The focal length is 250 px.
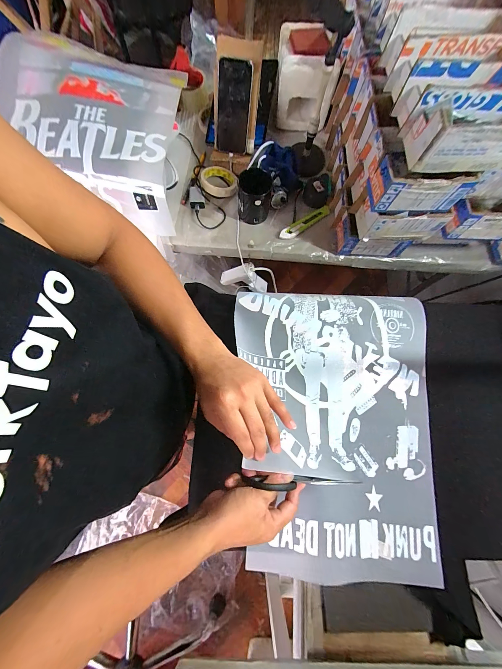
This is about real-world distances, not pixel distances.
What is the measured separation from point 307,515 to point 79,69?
98.9cm

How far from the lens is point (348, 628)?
0.422 meters

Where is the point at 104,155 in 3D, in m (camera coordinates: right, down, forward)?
(-0.296, -0.361, 0.512)

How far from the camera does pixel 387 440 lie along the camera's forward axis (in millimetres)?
408

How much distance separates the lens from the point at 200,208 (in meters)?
0.682

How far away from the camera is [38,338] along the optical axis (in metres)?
0.176

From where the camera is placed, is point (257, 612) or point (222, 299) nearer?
point (222, 299)

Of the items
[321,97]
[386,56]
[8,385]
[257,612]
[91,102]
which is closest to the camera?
[8,385]

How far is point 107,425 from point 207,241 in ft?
1.705

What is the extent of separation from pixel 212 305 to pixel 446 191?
1.499 ft

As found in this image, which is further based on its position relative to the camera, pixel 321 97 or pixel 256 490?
pixel 321 97

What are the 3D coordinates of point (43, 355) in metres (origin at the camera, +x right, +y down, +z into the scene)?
(-0.147, 0.015, 0.180)

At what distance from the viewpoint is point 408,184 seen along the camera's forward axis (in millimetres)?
421

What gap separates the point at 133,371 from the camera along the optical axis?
276 mm

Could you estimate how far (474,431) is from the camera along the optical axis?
42.2cm

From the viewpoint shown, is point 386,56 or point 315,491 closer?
point 315,491

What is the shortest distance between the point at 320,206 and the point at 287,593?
1.295 meters

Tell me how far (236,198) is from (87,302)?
579 mm

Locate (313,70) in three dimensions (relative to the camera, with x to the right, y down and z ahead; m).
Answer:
(0.153, -0.654, 0.628)

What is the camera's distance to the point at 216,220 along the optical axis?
2.220 feet

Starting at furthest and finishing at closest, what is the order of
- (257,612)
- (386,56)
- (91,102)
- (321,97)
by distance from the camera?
(257,612) → (321,97) → (91,102) → (386,56)

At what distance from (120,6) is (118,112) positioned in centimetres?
223.2

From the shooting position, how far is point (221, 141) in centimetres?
79.7
